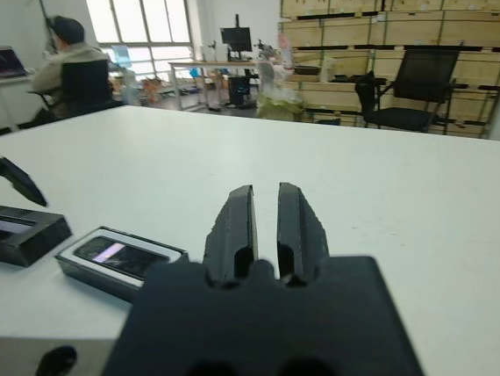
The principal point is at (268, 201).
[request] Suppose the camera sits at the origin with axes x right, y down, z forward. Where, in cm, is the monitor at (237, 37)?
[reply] (-39.7, -207.3, 328.3)
